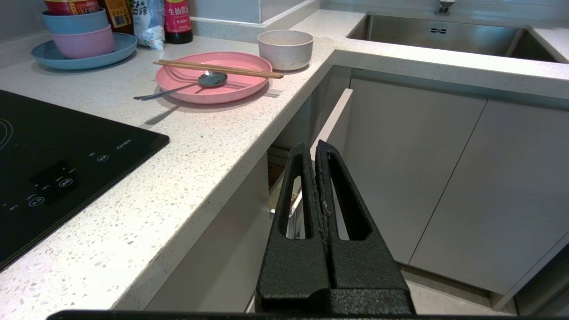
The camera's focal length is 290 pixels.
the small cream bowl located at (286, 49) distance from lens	55.1 centimetres
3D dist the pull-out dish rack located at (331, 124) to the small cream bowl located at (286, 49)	17.0 centimetres
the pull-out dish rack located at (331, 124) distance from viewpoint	58.3 centimetres
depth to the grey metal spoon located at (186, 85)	49.2 centimetres
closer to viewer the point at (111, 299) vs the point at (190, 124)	the point at (111, 299)
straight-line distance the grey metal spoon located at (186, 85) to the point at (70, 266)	33.8 centimetres
